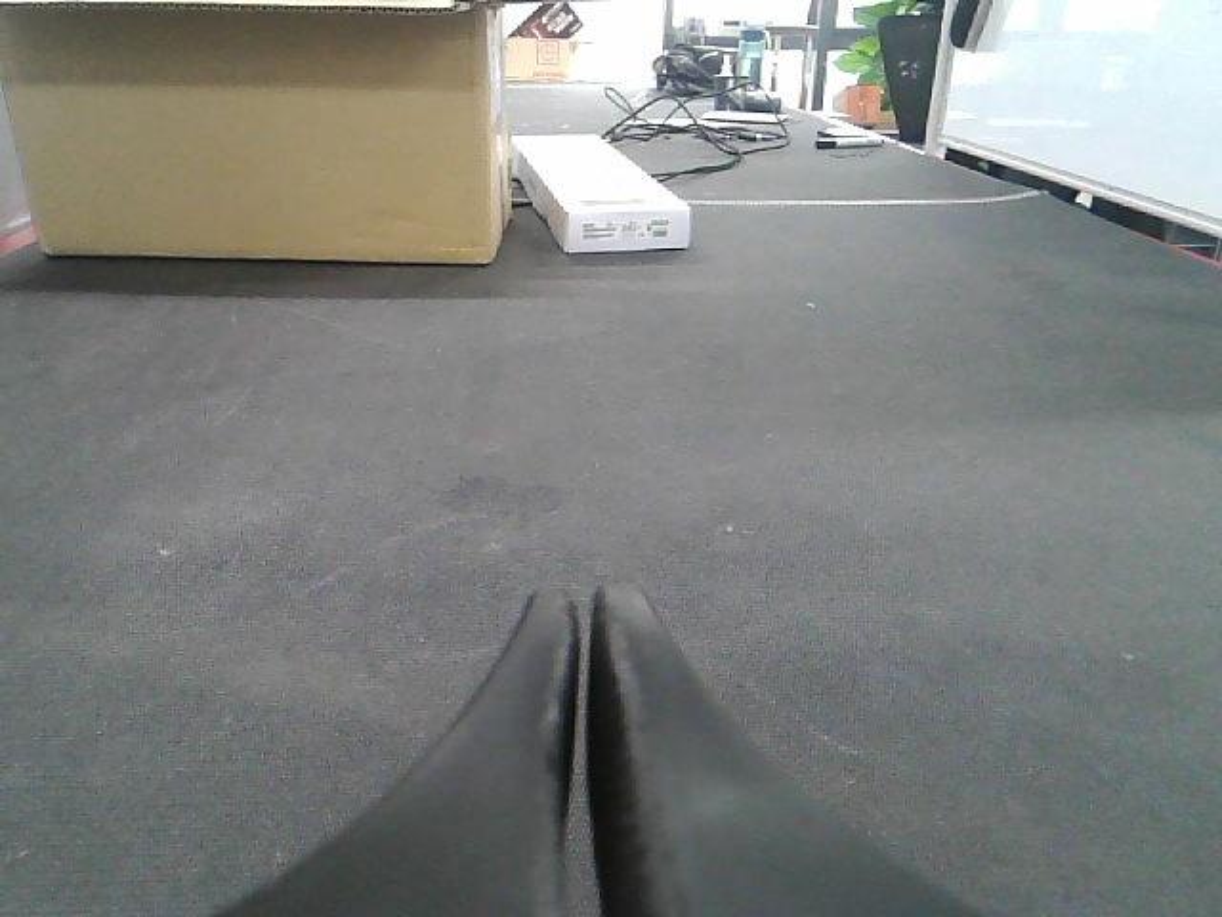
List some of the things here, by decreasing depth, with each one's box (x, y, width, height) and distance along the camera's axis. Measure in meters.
1. black cable: [603, 80, 187, 101], 1.854 m
2. whiteboard: [932, 0, 290, 235], 1.245 m
3. long white box: [514, 134, 177, 120], 1.073 m
4. brown cardboard box: [0, 0, 510, 262], 0.917 m

